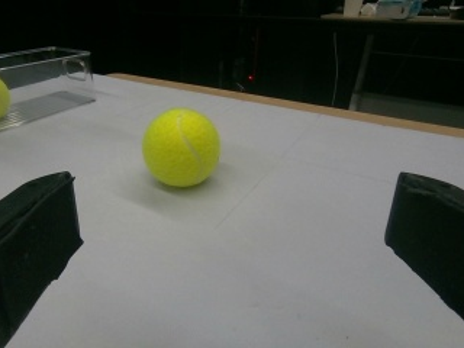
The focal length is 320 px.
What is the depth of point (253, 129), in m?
0.391
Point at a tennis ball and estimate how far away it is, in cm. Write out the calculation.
Location: (181, 142)
Edge pixels: (181, 108), (181, 186)
Apparent span = 186 - 108 = 78 px
Physical span ≈ 6.3 cm
Distance = focal length × physical span / apparent span = 320 × 6.3 / 78 = 25.8 cm
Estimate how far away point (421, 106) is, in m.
1.445
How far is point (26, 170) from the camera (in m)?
0.306
